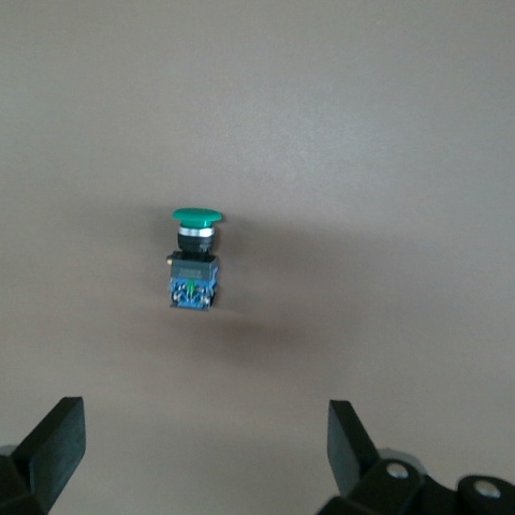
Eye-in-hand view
(1) Work out how far the green-capped push button is from the camera's viewpoint. Answer in centimeters.
Solution: 31.4 centimeters
(2) To center the green-capped push button on the gripper's axis, what sideways and vertical motion is required? Answer in centimeters.
Solution: 2.1 centimeters left and 7.3 centimeters up
